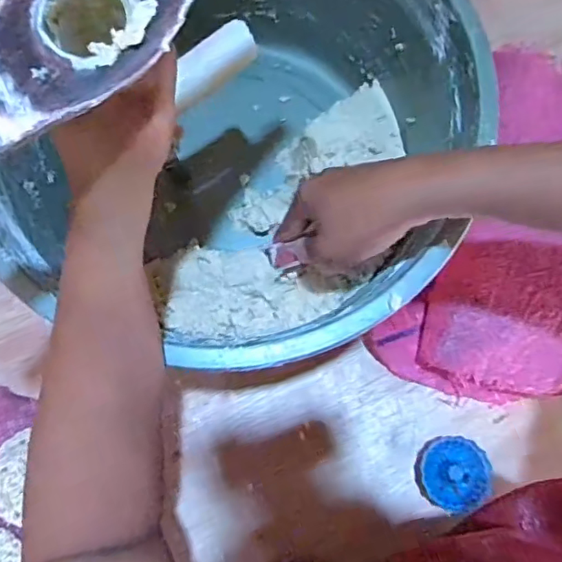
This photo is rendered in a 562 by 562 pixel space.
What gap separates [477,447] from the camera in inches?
18.86

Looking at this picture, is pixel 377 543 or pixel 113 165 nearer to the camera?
pixel 113 165

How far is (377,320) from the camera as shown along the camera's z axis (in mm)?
359

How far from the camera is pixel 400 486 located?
48.5 cm

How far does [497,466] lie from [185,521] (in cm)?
28.8

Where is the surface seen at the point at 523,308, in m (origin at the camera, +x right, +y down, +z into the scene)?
(0.218, 0.025, 0.484)

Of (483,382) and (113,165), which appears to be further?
(483,382)

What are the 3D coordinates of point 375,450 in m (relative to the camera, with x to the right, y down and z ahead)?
(0.087, 0.157, 0.496)

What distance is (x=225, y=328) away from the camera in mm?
424

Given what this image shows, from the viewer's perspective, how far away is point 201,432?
0.496 m

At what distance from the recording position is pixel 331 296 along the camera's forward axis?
43.0cm

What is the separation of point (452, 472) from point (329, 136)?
32.4cm

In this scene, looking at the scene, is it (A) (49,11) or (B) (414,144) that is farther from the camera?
(B) (414,144)

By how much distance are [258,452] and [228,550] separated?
87mm

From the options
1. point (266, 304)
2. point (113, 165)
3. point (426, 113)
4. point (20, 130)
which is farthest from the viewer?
point (426, 113)

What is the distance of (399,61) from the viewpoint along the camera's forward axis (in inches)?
19.91

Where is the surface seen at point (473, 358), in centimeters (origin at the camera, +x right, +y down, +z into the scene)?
(17.4, 7.0, 48.5)

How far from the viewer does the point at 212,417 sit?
49.9cm

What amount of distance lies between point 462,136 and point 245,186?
227mm

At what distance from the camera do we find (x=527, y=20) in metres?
0.662

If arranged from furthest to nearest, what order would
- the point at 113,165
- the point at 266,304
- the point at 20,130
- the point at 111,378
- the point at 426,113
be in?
the point at 426,113, the point at 266,304, the point at 111,378, the point at 113,165, the point at 20,130

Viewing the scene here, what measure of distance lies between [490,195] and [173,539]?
396mm

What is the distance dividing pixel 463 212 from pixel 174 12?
0.205 metres
